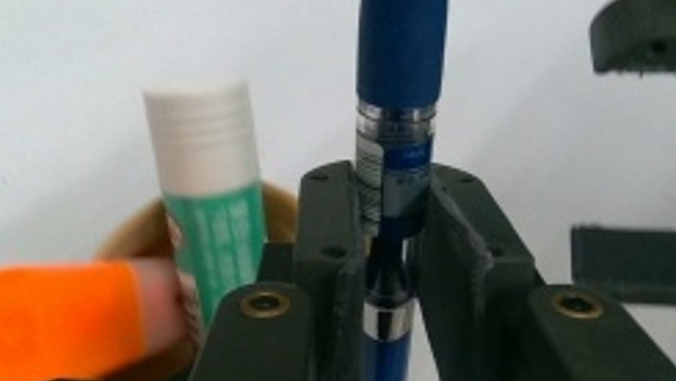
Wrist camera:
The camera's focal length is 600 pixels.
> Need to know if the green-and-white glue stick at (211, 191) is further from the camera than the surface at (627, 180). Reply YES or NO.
NO
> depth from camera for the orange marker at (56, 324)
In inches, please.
4.1 inches
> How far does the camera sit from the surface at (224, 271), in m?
0.152 metres
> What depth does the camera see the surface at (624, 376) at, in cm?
6.0 centimetres
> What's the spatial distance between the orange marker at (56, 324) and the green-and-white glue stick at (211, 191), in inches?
2.0 inches
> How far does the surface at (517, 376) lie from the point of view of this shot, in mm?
78 millimetres
